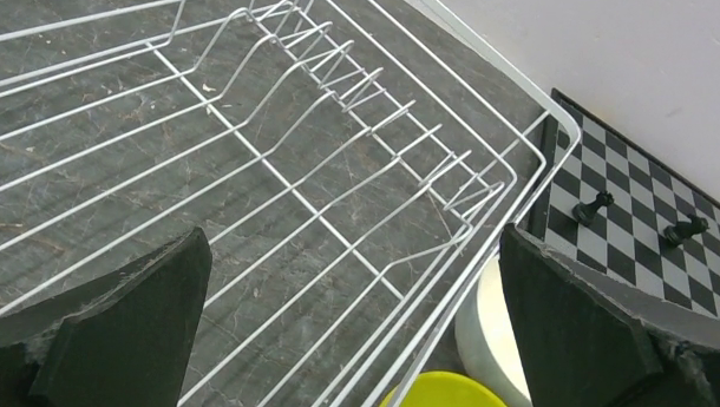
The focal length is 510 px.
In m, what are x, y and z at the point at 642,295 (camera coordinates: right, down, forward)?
(0.053, 0.017, 0.096)

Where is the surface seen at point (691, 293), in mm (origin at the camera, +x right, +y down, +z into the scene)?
(340, 92, 525)

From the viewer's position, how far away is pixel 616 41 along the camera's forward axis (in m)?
0.62

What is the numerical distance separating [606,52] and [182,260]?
2.119 feet

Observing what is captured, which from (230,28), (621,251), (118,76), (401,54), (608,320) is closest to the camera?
(608,320)

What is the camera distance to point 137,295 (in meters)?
0.10

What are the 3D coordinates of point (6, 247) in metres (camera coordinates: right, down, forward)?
(-0.195, 0.024, 0.280)

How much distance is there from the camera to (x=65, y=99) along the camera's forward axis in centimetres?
35.0

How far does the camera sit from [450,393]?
304 millimetres

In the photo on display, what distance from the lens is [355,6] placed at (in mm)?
600

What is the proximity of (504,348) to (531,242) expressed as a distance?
20.4 cm

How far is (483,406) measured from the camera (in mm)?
305

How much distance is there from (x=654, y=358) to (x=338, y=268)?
0.31 meters

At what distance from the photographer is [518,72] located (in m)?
0.43

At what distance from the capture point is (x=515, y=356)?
31.0cm

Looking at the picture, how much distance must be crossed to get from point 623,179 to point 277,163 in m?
0.42

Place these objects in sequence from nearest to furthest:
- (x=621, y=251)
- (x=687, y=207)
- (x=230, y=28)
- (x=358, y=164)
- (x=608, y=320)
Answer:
1. (x=608, y=320)
2. (x=358, y=164)
3. (x=230, y=28)
4. (x=621, y=251)
5. (x=687, y=207)

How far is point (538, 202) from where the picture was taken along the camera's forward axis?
49.6 cm

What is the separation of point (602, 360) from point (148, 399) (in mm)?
89

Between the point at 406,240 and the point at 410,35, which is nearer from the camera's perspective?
the point at 406,240

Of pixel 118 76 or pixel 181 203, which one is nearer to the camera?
pixel 181 203

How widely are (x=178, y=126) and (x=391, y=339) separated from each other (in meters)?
0.22
